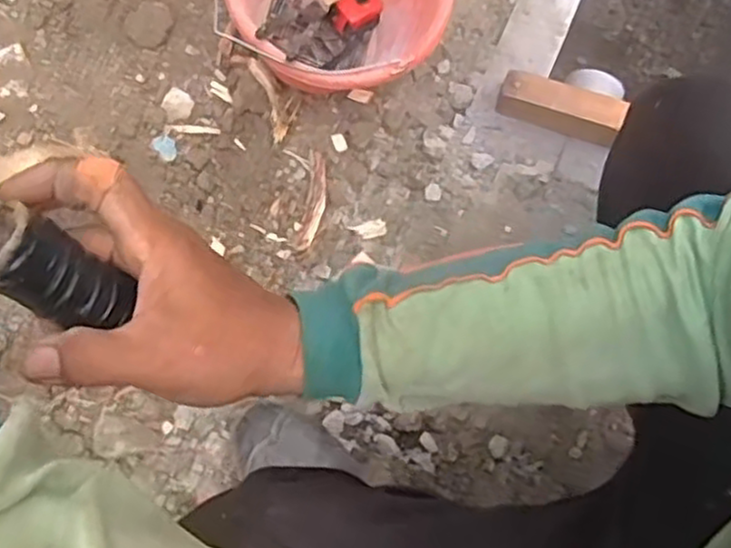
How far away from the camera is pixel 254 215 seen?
82.5 cm

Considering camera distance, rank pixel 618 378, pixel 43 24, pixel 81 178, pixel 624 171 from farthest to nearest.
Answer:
1. pixel 43 24
2. pixel 624 171
3. pixel 618 378
4. pixel 81 178

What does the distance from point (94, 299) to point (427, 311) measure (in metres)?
0.163

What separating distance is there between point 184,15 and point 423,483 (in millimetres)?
593

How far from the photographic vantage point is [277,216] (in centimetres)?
83.0

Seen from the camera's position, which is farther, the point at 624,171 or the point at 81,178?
the point at 624,171

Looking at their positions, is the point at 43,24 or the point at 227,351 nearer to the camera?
the point at 227,351

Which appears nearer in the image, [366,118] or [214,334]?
[214,334]

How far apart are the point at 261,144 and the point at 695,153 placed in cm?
45.9

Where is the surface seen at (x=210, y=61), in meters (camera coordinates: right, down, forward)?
(-0.186, -0.256, 0.834)

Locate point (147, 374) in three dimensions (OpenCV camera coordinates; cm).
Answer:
(-9.6, 4.3, 32.0)

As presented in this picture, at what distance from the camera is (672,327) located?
38.1 centimetres

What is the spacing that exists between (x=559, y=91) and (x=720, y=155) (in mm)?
256

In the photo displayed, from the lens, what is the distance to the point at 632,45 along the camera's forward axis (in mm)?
2518

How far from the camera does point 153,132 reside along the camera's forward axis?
802 mm

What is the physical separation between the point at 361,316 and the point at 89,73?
568mm

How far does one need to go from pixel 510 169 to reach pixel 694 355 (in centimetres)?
50.7

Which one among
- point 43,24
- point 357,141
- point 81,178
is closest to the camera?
point 81,178

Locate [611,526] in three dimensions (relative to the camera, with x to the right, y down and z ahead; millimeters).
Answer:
(146, 148, 473)

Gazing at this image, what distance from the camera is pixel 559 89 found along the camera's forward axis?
2.711ft

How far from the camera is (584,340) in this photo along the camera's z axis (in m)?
0.382

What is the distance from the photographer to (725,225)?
0.377 m

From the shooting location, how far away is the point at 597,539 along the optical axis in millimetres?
469
